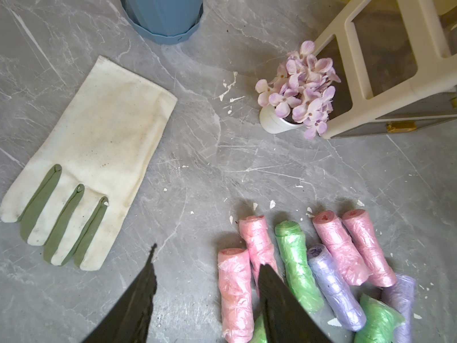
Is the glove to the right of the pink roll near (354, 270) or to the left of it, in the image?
left
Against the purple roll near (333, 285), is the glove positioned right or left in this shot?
left
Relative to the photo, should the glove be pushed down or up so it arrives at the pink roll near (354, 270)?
down
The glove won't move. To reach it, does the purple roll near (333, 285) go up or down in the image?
up
